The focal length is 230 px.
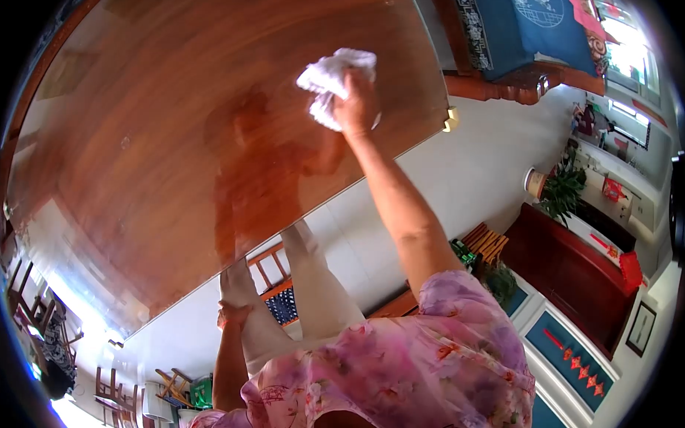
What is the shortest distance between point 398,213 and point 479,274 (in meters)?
1.897

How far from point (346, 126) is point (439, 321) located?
34.6cm

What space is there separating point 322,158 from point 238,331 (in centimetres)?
52.8

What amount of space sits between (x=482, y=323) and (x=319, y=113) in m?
0.420

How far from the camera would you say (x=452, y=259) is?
0.923ft

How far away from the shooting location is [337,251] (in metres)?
1.300

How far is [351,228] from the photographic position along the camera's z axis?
127.2 centimetres

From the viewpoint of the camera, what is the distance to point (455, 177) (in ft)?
6.538

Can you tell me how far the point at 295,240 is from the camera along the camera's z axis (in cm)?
75.3

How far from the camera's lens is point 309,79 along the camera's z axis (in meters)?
0.357

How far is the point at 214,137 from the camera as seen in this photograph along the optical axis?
0.393 m

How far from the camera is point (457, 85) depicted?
2.889ft

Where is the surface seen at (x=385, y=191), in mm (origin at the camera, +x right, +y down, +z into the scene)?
(70, -36, 365)

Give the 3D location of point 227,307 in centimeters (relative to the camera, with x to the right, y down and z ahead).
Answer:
(-31.8, 26.0, 53.5)

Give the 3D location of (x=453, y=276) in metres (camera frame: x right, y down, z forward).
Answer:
(0.137, 0.077, 0.250)

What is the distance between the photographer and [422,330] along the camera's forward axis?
0.202 meters
